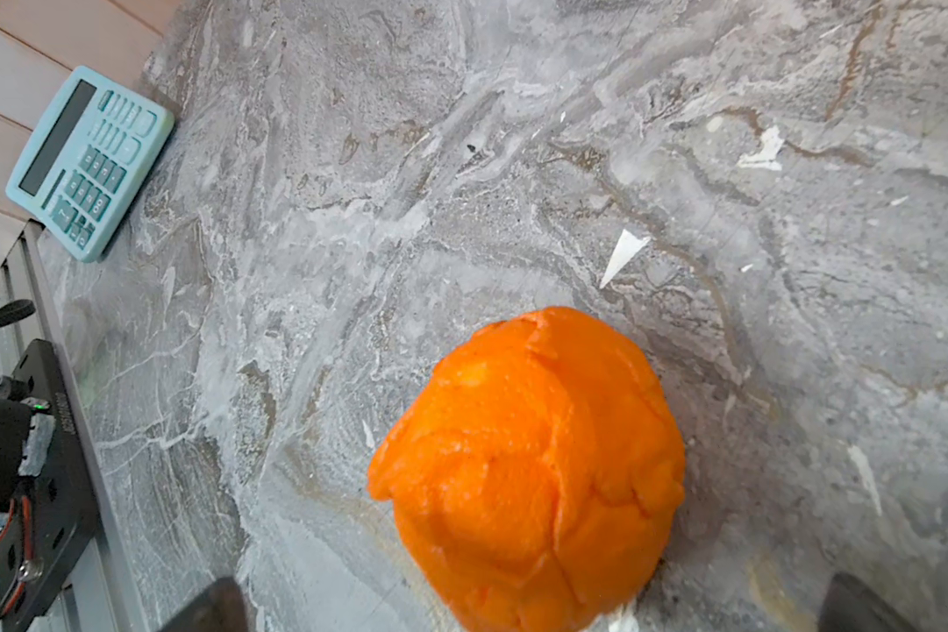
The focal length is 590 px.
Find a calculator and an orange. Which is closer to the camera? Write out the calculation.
Calculator: at (102, 131), depth ≈ 45.8 cm
Orange: at (529, 464), depth ≈ 10.5 cm
Depths: 10.5 < 45.8
Closer to the camera: orange
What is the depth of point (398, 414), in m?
0.212
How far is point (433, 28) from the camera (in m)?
0.288
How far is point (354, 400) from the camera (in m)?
0.227
